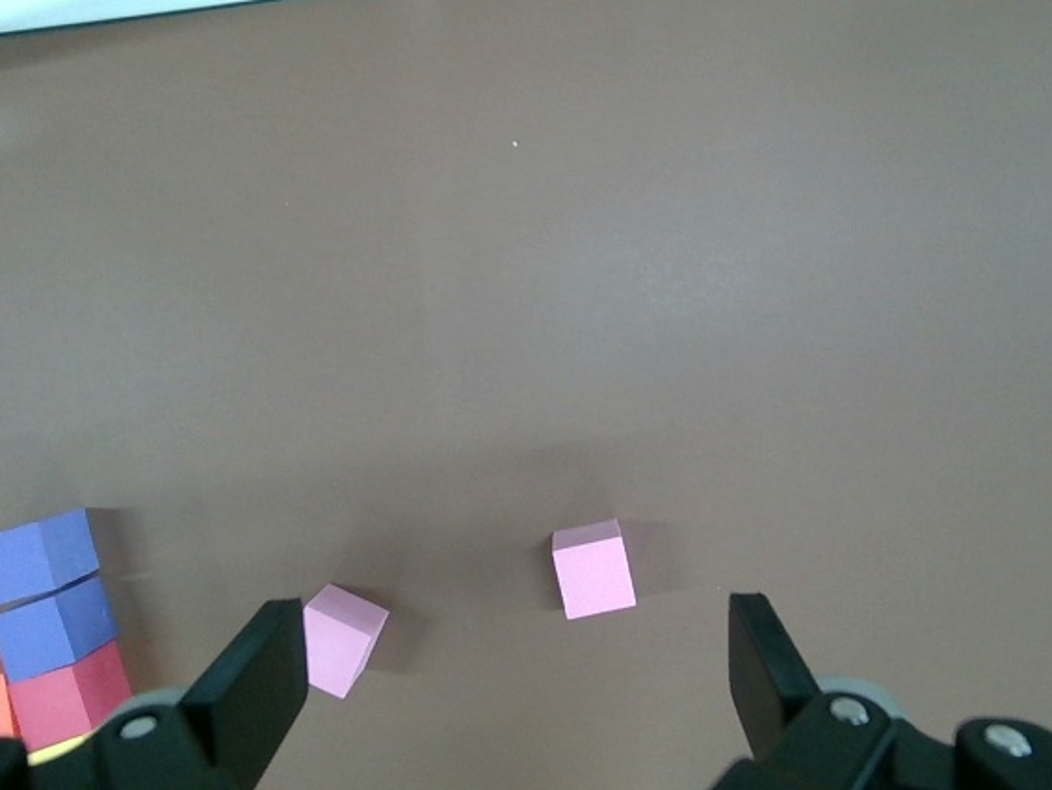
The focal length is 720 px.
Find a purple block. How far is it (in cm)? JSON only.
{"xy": [588, 553], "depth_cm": 60.5}
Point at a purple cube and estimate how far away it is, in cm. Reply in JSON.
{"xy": [34, 558], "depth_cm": 61.4}
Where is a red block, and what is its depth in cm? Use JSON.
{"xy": [60, 705], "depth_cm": 61.8}
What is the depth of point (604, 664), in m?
0.666
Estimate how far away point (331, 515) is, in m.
0.670
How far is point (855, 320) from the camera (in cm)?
66.2
